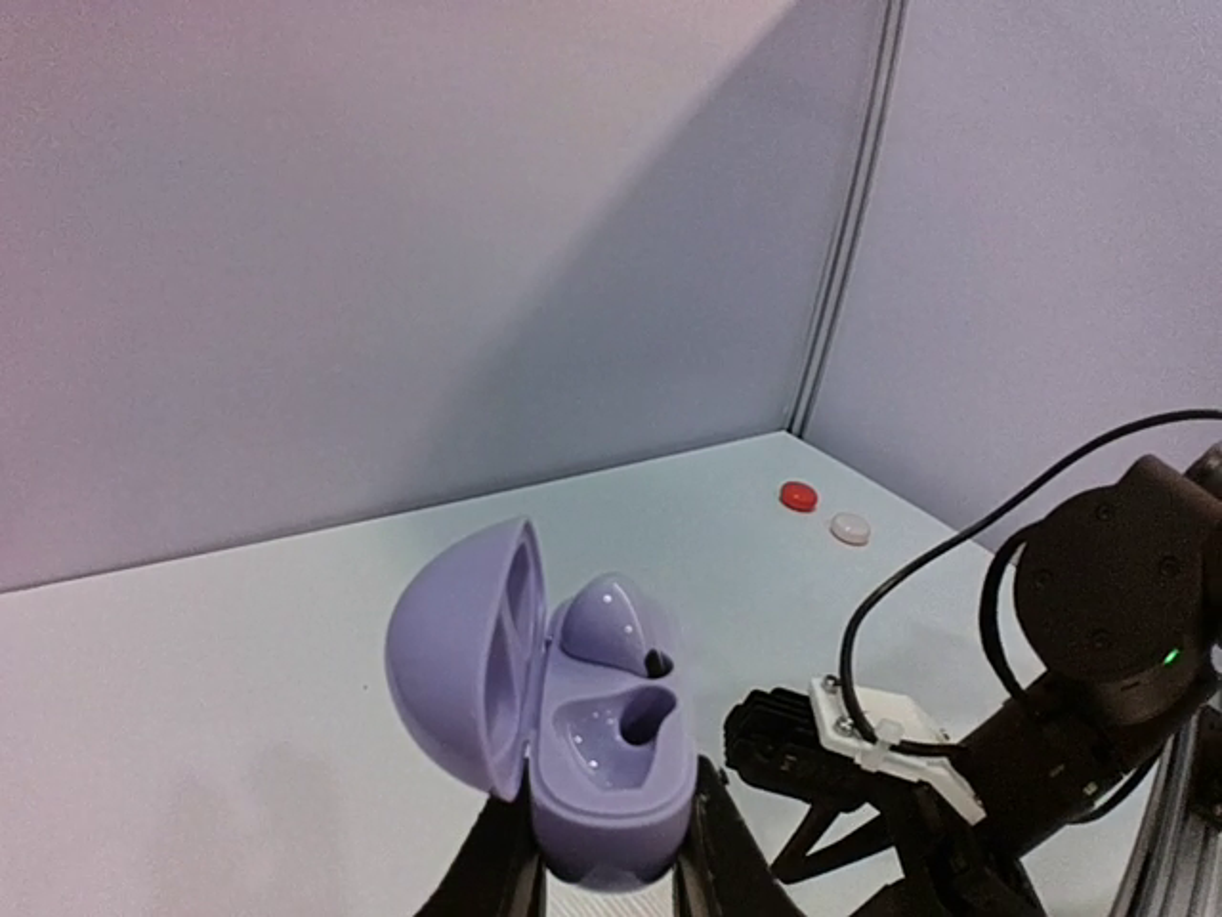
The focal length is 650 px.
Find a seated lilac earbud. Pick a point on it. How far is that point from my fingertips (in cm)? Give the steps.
Where the fingertips would meet: at (608, 784), depth ≈ 9.3 cm
Seated lilac earbud: at (608, 619), depth ≈ 8.9 cm
Ahead = object depth - fingertip depth = 8.9 - 9.3 = -0.4 cm
Right of the fingertips ≈ 0.0 cm
Down from the fingertips ≈ -2.9 cm
Straight-line distance = √(ahead² + right² + down²) = √((-0.4)² + 0.0² + (-2.9)²) = 2.9 cm
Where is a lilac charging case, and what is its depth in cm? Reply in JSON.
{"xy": [493, 698], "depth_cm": 7.0}
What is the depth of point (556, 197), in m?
0.595
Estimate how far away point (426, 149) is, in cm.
49.4
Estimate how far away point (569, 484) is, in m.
0.741
